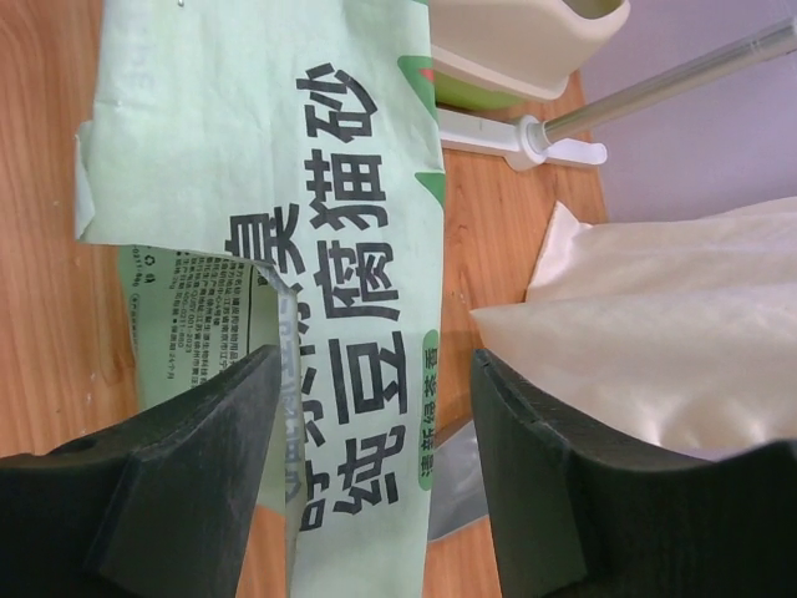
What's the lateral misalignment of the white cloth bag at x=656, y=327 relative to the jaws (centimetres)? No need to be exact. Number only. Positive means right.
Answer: 17
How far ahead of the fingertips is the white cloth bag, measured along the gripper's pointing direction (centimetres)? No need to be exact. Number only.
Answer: 10
